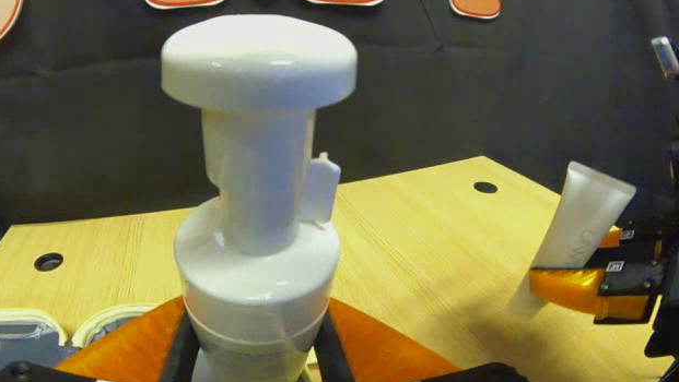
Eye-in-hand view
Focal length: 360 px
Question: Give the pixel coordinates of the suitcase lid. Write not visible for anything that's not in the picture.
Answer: not visible

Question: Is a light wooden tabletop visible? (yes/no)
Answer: yes

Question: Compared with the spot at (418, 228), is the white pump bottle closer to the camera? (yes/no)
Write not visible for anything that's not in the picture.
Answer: yes

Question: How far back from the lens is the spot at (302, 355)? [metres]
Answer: approximately 0.122m

